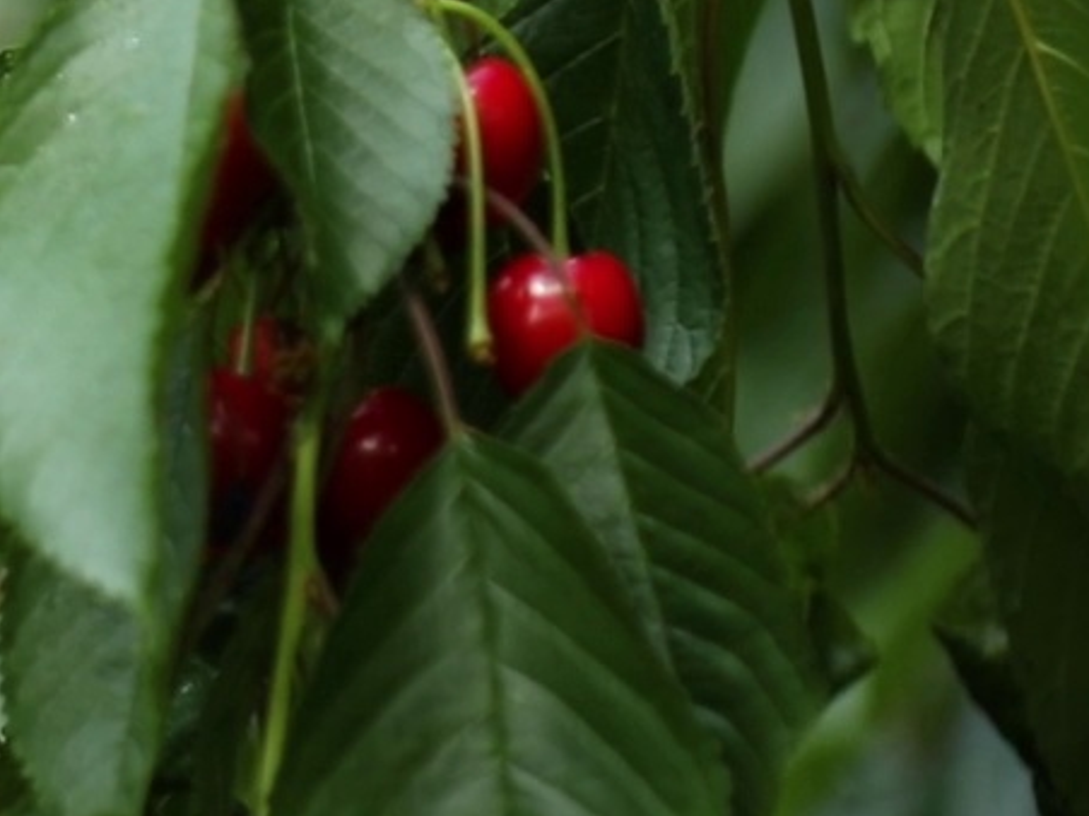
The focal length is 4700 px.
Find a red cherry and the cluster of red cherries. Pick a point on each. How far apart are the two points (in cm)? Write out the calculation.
Red cherry: pixel (372, 468), depth ~ 55.6 cm
Cluster of red cherries: pixel (391, 415), depth ~ 55.7 cm
Offset in the image plane ~ 0.7 cm
Depth offset = 55.7 - 55.6 = 0.1 cm
Total distance = sqrt(offset in the image plane**2 + depth offset**2) = sqrt(0.7**2 + 0.1**2) = 0.7 cm
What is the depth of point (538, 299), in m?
0.568
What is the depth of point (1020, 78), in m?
0.629
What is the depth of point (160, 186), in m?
0.517
